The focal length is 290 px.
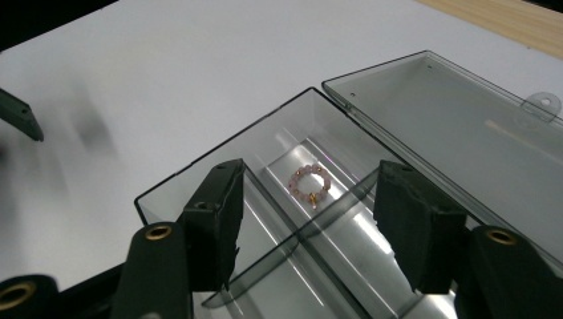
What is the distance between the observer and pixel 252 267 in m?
0.144

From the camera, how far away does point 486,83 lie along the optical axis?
21.6cm

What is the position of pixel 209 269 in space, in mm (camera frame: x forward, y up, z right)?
(72, -27, -18)

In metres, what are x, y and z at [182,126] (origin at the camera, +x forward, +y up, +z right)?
(0.243, 0.027, -0.083)

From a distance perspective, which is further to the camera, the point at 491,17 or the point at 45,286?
the point at 491,17

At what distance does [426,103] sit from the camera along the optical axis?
21.6cm

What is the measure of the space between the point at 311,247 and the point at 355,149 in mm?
67

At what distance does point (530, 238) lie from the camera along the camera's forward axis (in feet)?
0.511

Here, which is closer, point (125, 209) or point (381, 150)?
point (381, 150)

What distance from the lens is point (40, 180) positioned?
0.235m

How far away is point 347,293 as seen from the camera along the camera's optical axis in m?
0.145

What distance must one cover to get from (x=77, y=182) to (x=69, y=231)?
0.138ft

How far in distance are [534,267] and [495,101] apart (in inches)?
7.78

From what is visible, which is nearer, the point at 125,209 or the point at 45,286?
the point at 45,286

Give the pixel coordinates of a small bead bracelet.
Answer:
[308, 184]

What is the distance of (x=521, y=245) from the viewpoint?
62 millimetres

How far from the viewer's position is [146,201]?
6.11 inches

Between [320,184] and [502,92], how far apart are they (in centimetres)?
15.3
